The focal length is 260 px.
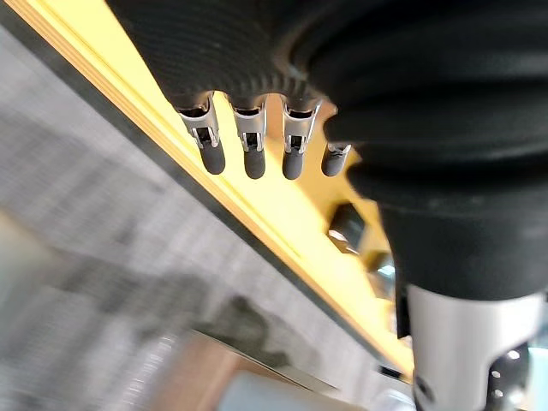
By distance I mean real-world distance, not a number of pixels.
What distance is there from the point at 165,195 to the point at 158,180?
36mm

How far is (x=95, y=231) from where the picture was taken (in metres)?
0.479

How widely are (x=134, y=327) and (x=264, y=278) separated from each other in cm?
31.6

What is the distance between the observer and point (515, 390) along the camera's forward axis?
0.055 meters

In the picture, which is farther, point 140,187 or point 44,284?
point 140,187

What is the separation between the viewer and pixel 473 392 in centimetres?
5.9

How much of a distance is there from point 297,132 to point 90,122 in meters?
0.543

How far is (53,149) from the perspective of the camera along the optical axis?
0.454 m

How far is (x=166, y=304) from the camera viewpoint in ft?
1.771

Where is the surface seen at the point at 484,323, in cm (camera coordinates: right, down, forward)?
(4.2, 2.3, 5.4)

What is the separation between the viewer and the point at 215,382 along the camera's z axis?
50.1 centimetres

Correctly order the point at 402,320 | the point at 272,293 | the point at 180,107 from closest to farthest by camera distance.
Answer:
the point at 402,320, the point at 180,107, the point at 272,293

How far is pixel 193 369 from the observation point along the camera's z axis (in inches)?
21.85

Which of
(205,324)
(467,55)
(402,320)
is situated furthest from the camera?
(205,324)

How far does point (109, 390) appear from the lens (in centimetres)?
46.6

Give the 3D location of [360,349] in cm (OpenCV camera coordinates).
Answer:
(28.6, 49.7, 95.6)

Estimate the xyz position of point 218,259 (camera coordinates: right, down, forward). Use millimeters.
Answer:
(-154, 106, 624)

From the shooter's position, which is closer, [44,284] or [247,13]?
[247,13]

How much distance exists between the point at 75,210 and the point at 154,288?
20.5cm

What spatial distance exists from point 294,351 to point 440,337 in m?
0.782

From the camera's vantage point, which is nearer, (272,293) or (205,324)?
(205,324)

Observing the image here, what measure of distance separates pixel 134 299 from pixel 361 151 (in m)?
0.567

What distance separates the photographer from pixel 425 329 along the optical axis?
64 mm
